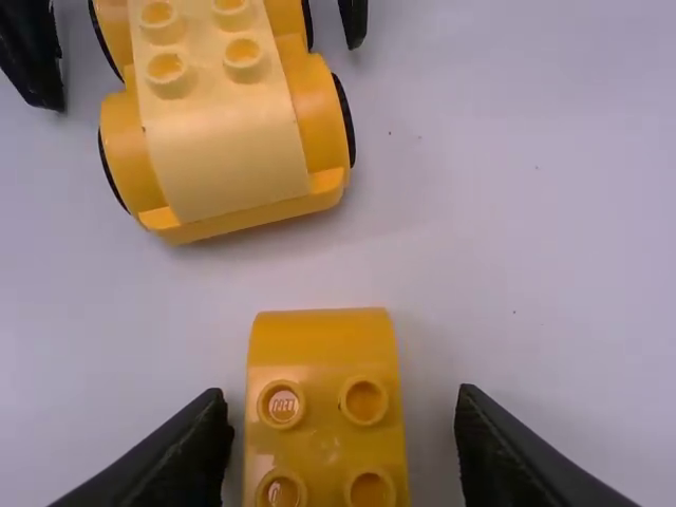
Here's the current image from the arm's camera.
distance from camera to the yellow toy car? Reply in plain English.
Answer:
Roughly 8.7 cm.
